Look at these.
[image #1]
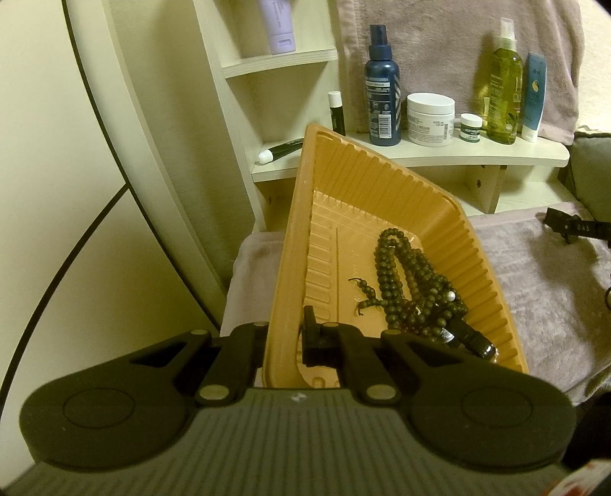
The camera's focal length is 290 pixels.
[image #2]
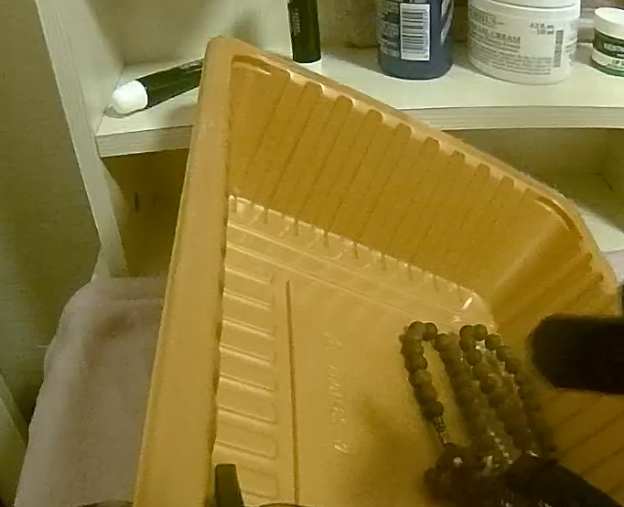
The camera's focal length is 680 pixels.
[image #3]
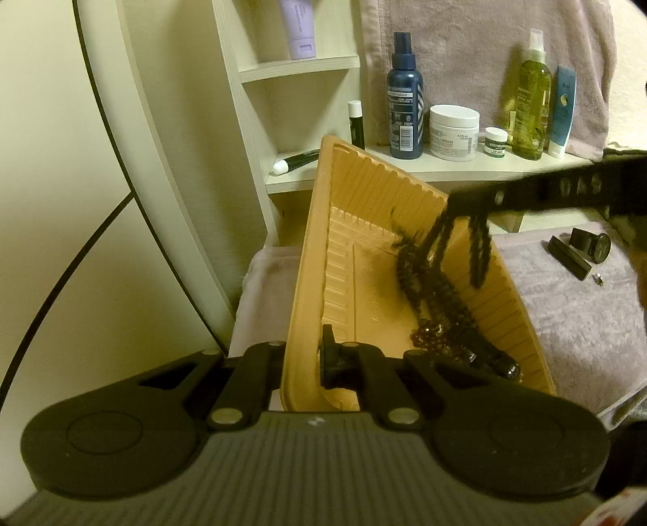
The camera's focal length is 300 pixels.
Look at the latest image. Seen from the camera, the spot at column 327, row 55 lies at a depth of 30 cm.
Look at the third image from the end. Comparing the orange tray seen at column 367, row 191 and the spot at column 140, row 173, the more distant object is the spot at column 140, row 173.
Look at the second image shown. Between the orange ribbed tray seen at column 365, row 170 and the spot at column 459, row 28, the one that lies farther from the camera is the spot at column 459, row 28.
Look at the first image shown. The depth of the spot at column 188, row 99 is 35 cm.
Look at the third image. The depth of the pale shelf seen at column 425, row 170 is 31 cm.
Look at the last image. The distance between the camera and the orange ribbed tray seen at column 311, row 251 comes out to 15 cm.
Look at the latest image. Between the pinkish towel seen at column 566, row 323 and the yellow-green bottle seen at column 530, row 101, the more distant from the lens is the yellow-green bottle.
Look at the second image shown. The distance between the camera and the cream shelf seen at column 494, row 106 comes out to 33 cm.
